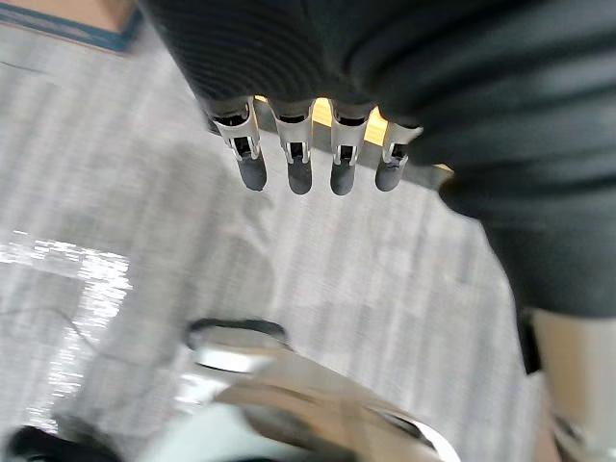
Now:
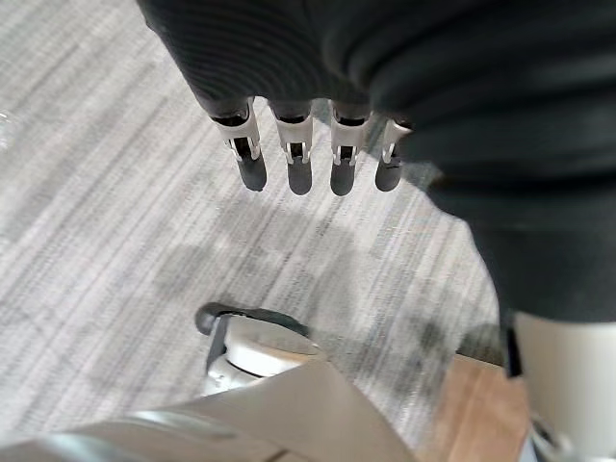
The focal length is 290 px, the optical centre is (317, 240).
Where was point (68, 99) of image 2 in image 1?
[182, 238]
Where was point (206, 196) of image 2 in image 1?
[317, 284]
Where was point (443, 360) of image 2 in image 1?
hidden
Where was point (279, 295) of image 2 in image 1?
[398, 345]
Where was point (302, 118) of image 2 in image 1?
on the gripper
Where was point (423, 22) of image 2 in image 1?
on the gripper
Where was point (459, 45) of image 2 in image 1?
on the gripper
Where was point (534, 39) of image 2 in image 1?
on the gripper
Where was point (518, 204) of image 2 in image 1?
on the gripper
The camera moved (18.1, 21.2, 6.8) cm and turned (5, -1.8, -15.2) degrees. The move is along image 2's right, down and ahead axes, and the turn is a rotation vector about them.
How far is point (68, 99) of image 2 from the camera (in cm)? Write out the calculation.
Same point in image 1: (182, 238)
Lens distortion: small
Corrected for the turn = (182, 238) rotated by (-5, 1.8, 15.2) degrees = (195, 229)
Disparity in y = 229 - 99 = 130 px
Pixels from centre = 229 - 240 = -11 px
Depth = (focal length · move down - pixels from centre · move ahead) / disparity = (290 · 21.2 - (-11) · 6.8) / 130 = (6148 - (-74.8)) / 130 = 6222.8 / 130 = 47.9 cm
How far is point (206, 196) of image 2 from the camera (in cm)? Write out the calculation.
Same point in image 1: (317, 284)
Lens distortion: small
Corrected for the turn = (317, 284) rotated by (-5, 1.8, 15.2) degrees = (311, 310)
Disparity in y = 310 - 196 = 114 px
Pixels from centre = 310 - 240 = 70 px
Depth = (focal length · move down - pixels from centre · move ahead) / disparity = (290 · 21.2 - 70 · 6.8) / 114 = (6148 - 476) / 114 = 5672 / 114 = 49.8 cm
